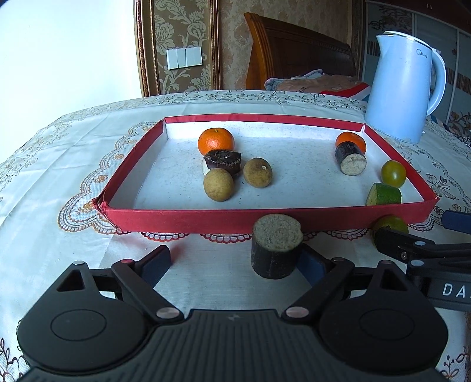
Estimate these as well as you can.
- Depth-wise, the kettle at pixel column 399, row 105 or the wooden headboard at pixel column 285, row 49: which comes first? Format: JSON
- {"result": "kettle"}
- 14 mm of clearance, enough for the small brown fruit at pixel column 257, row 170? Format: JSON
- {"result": false}
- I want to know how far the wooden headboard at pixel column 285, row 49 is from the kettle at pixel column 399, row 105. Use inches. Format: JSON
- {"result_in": 42.2}
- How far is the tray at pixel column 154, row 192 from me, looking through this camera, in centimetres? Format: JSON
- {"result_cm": 21.6}
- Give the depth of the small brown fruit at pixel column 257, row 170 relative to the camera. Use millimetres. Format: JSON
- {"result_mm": 204}
